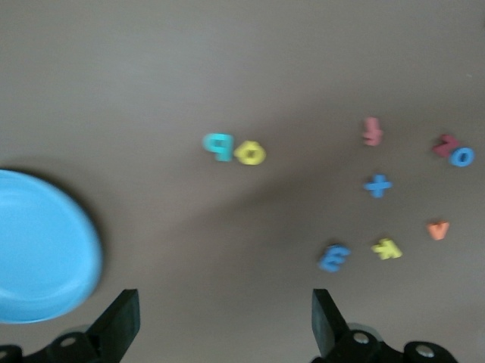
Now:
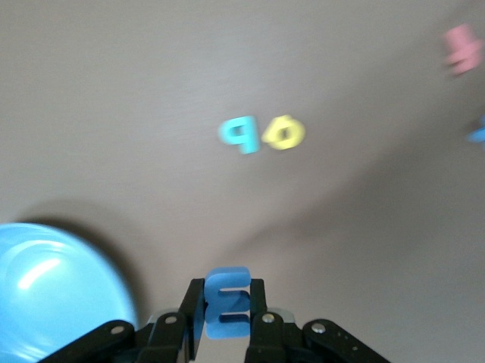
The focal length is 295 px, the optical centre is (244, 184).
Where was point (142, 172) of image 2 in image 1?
[131, 154]
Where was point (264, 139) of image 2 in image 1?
[235, 154]
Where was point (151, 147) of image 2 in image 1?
[145, 136]
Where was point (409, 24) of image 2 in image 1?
[347, 106]
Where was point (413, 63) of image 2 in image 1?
[343, 131]
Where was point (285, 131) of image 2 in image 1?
[252, 152]
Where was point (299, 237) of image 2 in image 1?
[241, 228]
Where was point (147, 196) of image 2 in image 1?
[130, 173]
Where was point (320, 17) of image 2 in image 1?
[295, 82]
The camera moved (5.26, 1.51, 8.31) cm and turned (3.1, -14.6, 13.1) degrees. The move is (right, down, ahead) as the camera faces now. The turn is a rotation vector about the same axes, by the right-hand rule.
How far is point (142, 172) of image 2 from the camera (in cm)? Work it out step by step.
In image 1: (131, 154)
Lens distortion: small
Without the rotation = (131, 154) rotated by (-3.1, 14.6, -13.1) degrees = (209, 188)
Shift in x = 209 − 142 = 67 px
Pixels from centre = 209 − 244 = -35 px
Depth = (focal length × move right − pixels from centre × move ahead) ÷ shift = (295 × 5.26 − (-35) × 8.31) ÷ 67 = (1551.7 − (-290.85)) ÷ 67 = 1842.55 ÷ 67 = 27.5 cm
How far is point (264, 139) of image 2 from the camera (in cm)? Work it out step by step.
In image 1: (235, 154)
Lens distortion: small
Without the rotation = (235, 154) rotated by (-3.1, 14.6, -13.1) degrees = (306, 164)
Shift in x = 306 − 264 = 42 px
Pixels from centre = 306 − 244 = 62 px
Depth = (focal length × move right − pixels from centre × move ahead) ÷ shift = (295 × 5.26 − 62 × 8.31) ÷ 42 = (1551.7 − 515.22) ÷ 42 = 1036.48 ÷ 42 = 24.7 cm
